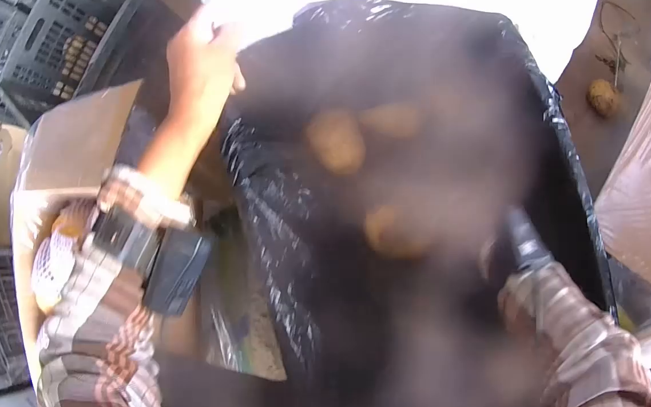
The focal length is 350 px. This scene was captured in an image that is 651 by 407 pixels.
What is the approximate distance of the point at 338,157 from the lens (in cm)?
53.5

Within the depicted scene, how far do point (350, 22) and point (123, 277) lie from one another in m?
0.367

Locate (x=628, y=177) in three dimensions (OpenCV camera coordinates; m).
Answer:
(0.339, -0.024, 0.285)

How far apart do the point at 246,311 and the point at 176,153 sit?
39.1 centimetres

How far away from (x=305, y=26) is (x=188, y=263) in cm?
29.5

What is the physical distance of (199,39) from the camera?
254 mm

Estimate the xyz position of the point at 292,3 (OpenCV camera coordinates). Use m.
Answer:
(-0.041, -0.235, 0.366)

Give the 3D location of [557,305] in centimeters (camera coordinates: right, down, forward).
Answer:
(20.0, 9.2, 24.8)

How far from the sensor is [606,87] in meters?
0.480

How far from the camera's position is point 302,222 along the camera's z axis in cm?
44.4

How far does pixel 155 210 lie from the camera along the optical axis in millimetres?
245

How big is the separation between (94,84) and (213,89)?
1.264ft

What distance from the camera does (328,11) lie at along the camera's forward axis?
36.0 centimetres

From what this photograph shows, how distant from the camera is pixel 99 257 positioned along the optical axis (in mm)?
217

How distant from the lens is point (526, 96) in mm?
314

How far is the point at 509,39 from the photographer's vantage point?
0.312 m
